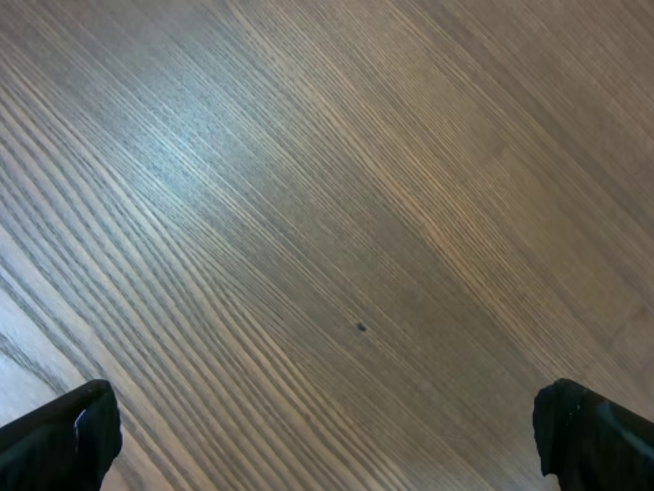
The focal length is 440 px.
### hey which is further back, point <244, 263> or point <557, 105>
Tell me briefly.
Point <557, 105> lies farther out.

### Along the viewing direction, how far away is point <4, 370>? Tell me briefly.
25.1 cm, roughly.

### Is point <128, 182> or is point <515, 221> the farther one from the camera? Tell me briefly.
Point <515, 221> is deeper.

### How much is the distance from point <515, 221> to point <4, 370>? Tell me briefly.
Estimated: 34.1 cm.

### Tell me the distance from the camera to point <459, 343>. Tell me briefly.
That's 30.3 cm.

### Find the real distance, not the image one, between point <459, 343> and point <128, 182>. Tell me briefly.
The distance is about 24.1 cm.

